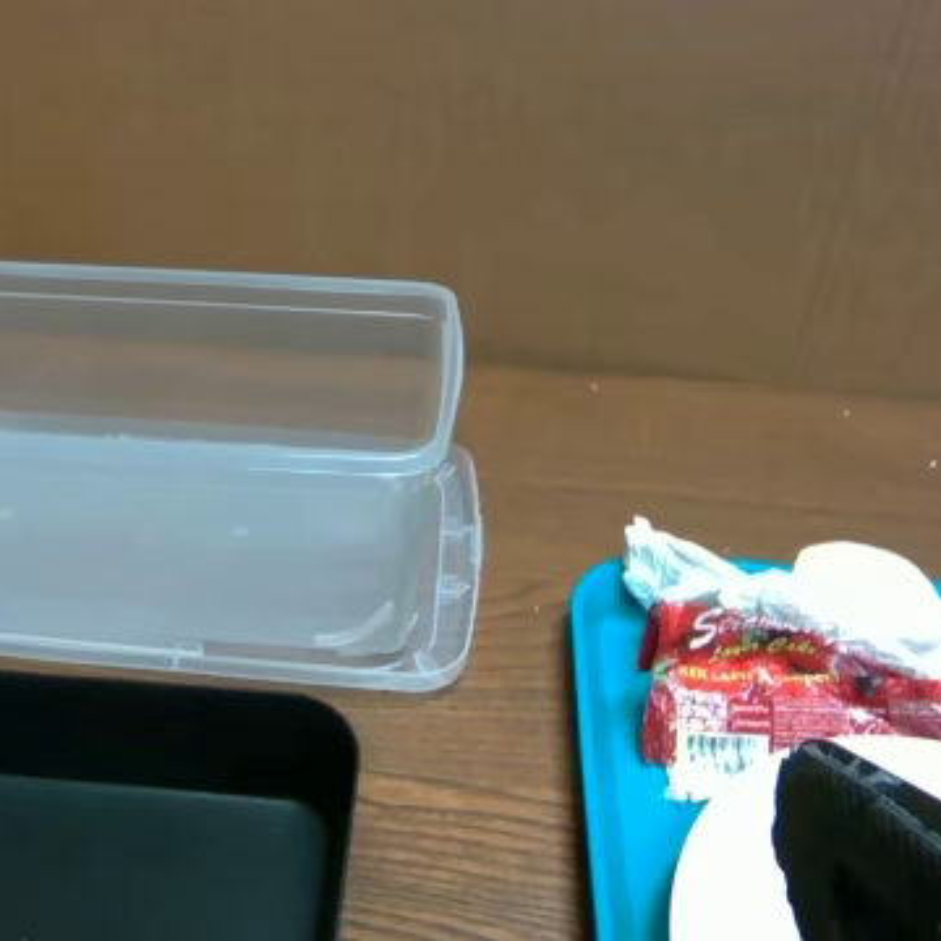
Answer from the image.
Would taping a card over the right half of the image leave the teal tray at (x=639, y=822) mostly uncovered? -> no
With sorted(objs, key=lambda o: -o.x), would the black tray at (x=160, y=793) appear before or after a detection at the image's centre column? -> after
